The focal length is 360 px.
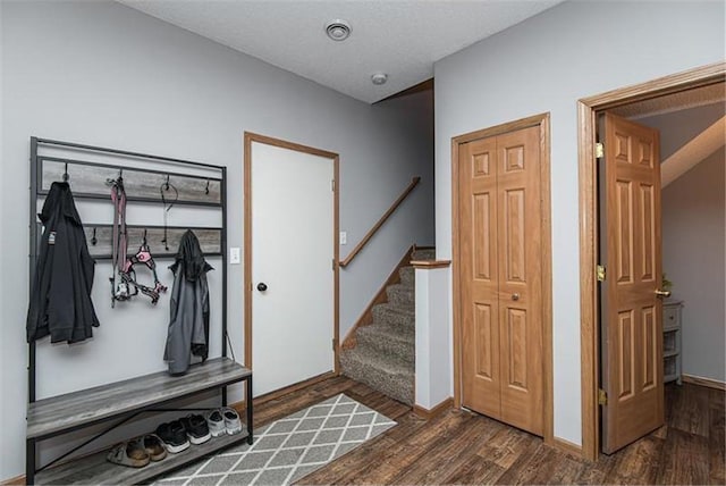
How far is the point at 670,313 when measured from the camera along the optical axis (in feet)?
10.0

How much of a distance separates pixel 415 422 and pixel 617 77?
247cm

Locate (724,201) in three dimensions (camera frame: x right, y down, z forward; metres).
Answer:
(3.05, -0.35, 3.03)

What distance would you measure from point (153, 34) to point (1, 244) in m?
1.54

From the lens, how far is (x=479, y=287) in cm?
262

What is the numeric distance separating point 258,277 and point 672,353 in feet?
11.5

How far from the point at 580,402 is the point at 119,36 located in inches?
140

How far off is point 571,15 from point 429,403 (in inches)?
105

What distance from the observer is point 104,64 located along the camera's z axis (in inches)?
84.7

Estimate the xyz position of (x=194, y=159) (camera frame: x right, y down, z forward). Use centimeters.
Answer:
(-118, -58, 251)

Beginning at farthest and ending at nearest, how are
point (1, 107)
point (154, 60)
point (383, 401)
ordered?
point (383, 401), point (154, 60), point (1, 107)

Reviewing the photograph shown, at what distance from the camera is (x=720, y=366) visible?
301cm

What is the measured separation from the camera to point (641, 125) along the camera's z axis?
7.59 feet

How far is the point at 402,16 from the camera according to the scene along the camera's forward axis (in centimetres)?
229

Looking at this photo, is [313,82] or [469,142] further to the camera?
[313,82]

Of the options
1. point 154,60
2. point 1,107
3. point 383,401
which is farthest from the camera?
point 383,401

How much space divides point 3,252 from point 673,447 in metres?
3.90

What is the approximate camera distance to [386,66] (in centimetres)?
295

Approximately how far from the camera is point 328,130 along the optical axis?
338cm

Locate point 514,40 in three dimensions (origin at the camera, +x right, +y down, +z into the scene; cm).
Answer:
(101, -135, 239)

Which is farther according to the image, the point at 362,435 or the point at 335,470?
the point at 362,435

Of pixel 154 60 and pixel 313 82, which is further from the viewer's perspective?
pixel 313 82

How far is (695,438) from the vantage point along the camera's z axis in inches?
88.3
